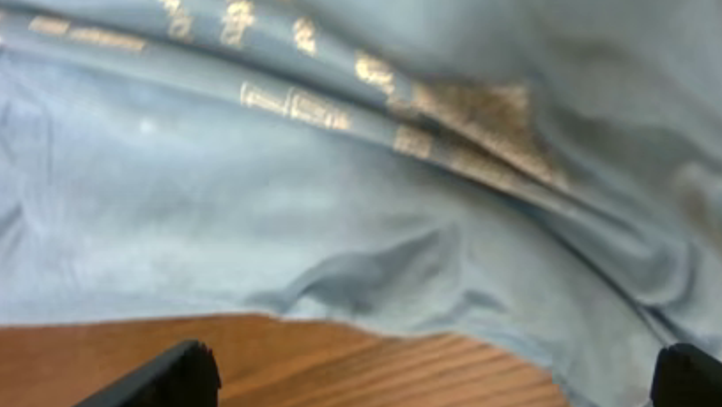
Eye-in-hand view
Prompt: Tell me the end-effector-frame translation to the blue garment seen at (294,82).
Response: Left by 6 cm / up by 0 cm / forward by 15 cm.

